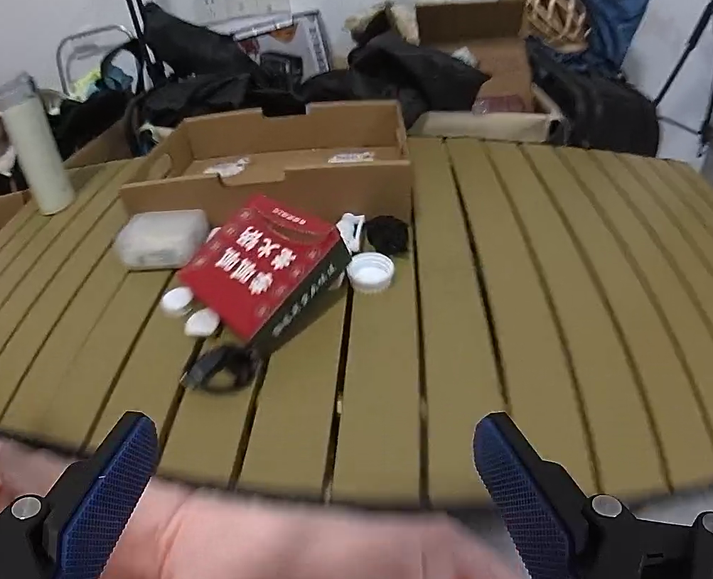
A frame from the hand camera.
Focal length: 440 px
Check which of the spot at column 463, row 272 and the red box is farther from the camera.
The spot at column 463, row 272

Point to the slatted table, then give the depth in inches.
column 571, row 276, 14.9 inches

